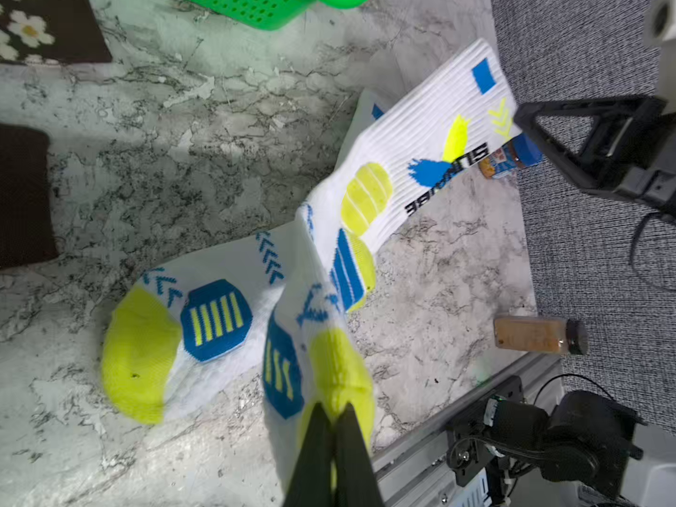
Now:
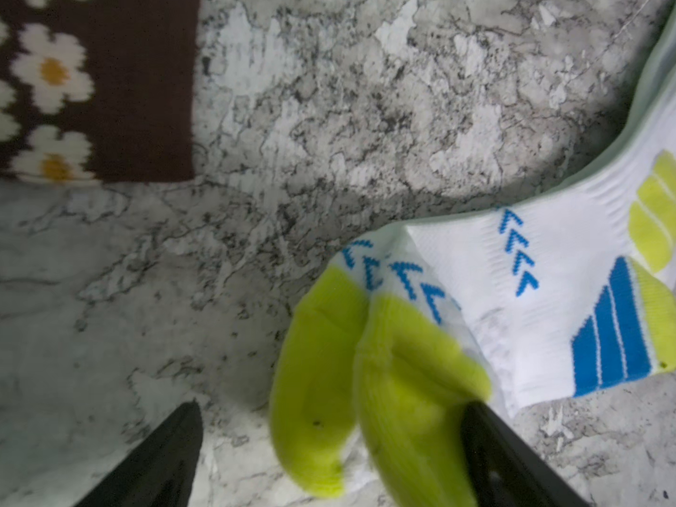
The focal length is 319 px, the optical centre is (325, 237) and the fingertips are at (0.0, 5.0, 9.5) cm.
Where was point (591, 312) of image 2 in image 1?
[331, 266]
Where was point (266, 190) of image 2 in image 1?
[110, 253]
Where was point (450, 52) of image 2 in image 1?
[219, 154]
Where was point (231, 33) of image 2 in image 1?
[70, 171]
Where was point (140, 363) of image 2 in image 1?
[37, 374]
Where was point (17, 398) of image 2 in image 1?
out of view
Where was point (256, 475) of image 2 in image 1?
[135, 429]
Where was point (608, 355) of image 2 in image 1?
[344, 290]
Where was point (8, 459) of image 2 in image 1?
out of view
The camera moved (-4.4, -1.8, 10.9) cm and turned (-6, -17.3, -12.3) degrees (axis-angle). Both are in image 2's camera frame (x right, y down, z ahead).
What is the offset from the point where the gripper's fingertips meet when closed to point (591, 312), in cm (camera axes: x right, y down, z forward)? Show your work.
Same point in image 1: (331, 266)
Lens distortion: small
Corrected for the turn = (331, 266) rotated by (6, 17.3, 12.3) degrees = (427, 244)
Shift in x = 427 - 591 = -164 px
Pixels from centre = 427 - 325 = 102 px
Depth = (focal length · move right - pixels from centre · move ahead) / shift = (319 · (-4.4) - 102 · 10.9) / (-164) = (-1403.6 - 1111.8) / (-164) = -2515.4 / (-164) = 15.3 cm
Right of the camera ≈ 12.7 cm
Down from the camera ≈ 3.4 cm
From the fingertips = (right, down, depth) - fingertips = (12.7, 3.4, 15.3) - (0.0, 5.0, 9.5) = (12.7, -1.6, 5.8) cm
Between the fingers? no
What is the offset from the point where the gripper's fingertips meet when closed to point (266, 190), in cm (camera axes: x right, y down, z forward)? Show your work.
Same point in image 1: (110, 253)
Lens distortion: small
Corrected for the turn = (110, 253) rotated by (6, 17.3, 12.3) degrees = (233, 189)
Shift in x = 233 - 266 = -33 px
Pixels from centre = 233 - 325 = -92 px
Depth = (focal length · move right - pixels from centre · move ahead) / shift = (319 · (-4.4) - (-92) · 10.9) / (-33) = (-1403.6 - (-1002.8)) / (-33) = -400.8 / (-33) = 12.1 cm
Right of the camera = (x - centre x) · depth / focal length = (266 - 325) · 12.1 / 319 = -2.2 cm
Down from the camera = (y - centre y) · depth / focal length = (190 - 237) · 12.1 / 319 = -1.8 cm
From the fingertips = (right, down, depth) - fingertips = (-2.2, -1.8, 12.1) - (0.0, 5.0, 9.5) = (-2.2, -6.8, 2.6) cm
Between the fingers? no
